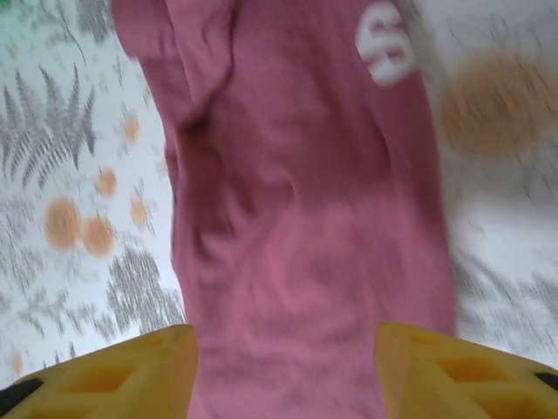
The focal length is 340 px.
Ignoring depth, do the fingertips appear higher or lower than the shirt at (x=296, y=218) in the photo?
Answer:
lower
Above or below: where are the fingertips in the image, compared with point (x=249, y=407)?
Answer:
above
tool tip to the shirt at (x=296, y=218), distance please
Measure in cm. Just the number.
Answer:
8.7
